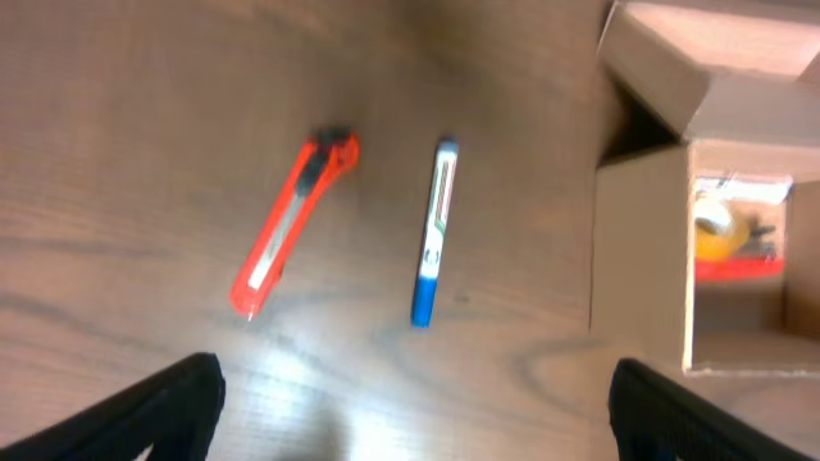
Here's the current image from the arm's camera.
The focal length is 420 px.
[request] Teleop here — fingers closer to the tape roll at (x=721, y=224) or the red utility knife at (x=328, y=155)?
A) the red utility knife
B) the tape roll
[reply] A) the red utility knife
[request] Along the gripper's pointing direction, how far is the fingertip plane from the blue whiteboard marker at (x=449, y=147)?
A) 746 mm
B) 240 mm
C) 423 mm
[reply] B) 240 mm
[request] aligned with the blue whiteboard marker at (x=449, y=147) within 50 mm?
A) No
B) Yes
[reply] B) Yes
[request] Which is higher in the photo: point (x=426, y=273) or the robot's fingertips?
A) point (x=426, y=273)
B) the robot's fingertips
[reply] A) point (x=426, y=273)
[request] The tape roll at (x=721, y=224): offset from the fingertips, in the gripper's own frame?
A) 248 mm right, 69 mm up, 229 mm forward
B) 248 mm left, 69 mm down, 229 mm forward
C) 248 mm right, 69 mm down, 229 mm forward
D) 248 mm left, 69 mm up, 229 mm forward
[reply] C) 248 mm right, 69 mm down, 229 mm forward
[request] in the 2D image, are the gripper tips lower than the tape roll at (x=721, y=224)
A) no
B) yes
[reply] B) yes
